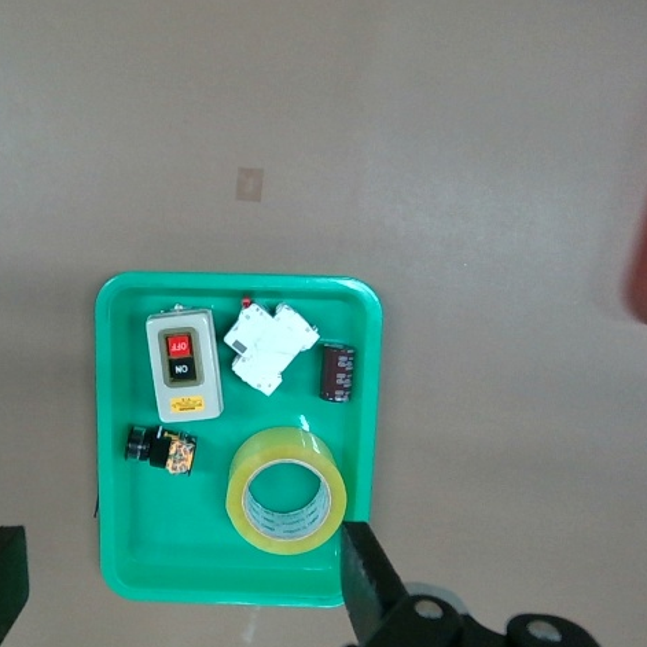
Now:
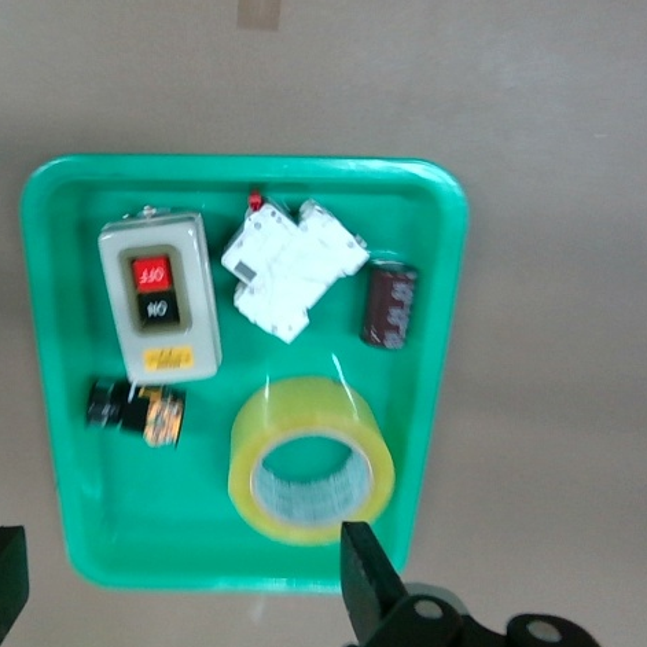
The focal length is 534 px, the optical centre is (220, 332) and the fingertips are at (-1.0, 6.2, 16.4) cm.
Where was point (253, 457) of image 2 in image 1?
[245, 478]
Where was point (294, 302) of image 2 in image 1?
[272, 368]
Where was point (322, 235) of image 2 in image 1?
[289, 323]
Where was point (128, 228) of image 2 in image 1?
[164, 317]
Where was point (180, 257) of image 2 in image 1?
[197, 335]
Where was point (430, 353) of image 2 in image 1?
[367, 406]
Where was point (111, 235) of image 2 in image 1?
[153, 321]
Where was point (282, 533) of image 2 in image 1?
[265, 543]
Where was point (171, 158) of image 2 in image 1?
[193, 275]
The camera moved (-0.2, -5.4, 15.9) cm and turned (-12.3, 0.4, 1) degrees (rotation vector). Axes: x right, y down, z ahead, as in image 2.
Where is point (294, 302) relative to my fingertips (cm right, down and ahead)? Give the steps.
In image 1: (272, 368)
Lens distortion: small
Corrected for the turn = (272, 368) rotated by (12.3, -0.4, -1) degrees = (268, 252)
Disparity in y = 252 - 302 = -50 px
Pixels from centre = 252 - 332 = -80 px
Depth = (focal length · move down - pixels from centre · move ahead) / disparity = (534 · (-5.4) - (-80) · 15.9) / (-50) = (-2883.6 - (-1272)) / (-50) = -1611.6 / (-50) = 32.2 cm
Right of the camera = (x - centre x) · depth / focal length = (294 - 220) · 32.2 / 534 = 4.5 cm
Down from the camera = (y - centre y) · depth / focal length = (302 - 332) · 32.2 / 534 = -1.8 cm
From the fingertips = (right, down, depth) - fingertips = (4.5, -1.8, 32.2) - (-1.0, 6.2, 16.4) = (5.5, -8.0, 15.8) cm
Would the fingertips close on that exact spot? no
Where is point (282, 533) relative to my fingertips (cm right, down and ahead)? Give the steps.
In image 1: (265, 543)
Lens distortion: small
Corrected for the turn = (265, 543) rotated by (12.3, -0.4, -1) degrees = (261, 418)
Disparity in y = 418 - 533 = -115 px
Pixels from centre = 418 - 332 = 86 px
Depth = (focal length · move down - pixels from centre · move ahead) / disparity = (534 · (-5.4) - 86 · 15.9) / (-115) = (-2883.6 - 1367.4) / (-115) = -4251 / (-115) = 37.0 cm
Right of the camera = (x - centre x) · depth / focal length = (282 - 220) · 37.0 / 534 = 4.3 cm
Down from the camera = (y - centre y) · depth / focal length = (533 - 332) · 37.0 / 534 = 13.9 cm
From the fingertips = (right, down, depth) - fingertips = (4.3, 13.9, 37.0) - (-1.0, 6.2, 16.4) = (5.3, 7.7, 20.6) cm
Would the fingertips close on that exact spot? no
